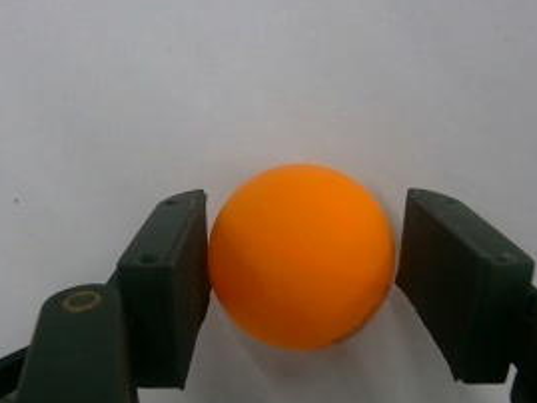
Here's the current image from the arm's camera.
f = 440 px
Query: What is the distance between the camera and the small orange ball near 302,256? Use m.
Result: 0.087 m
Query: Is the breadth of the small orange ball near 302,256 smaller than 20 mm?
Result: no
